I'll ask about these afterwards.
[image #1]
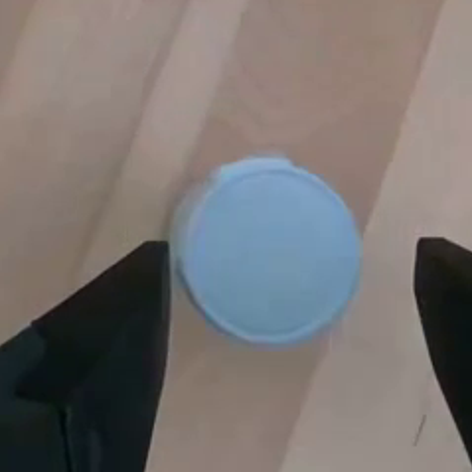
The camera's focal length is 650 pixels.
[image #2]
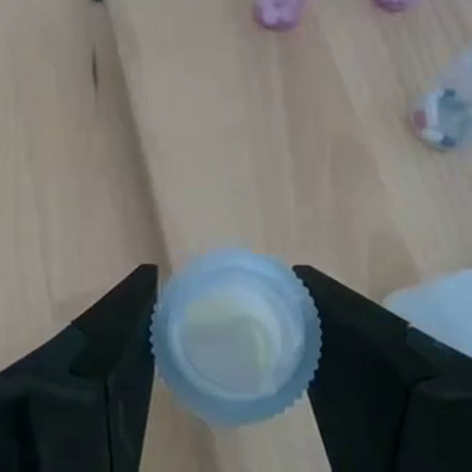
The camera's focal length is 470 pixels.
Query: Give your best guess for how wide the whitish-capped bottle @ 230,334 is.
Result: ~3.1cm
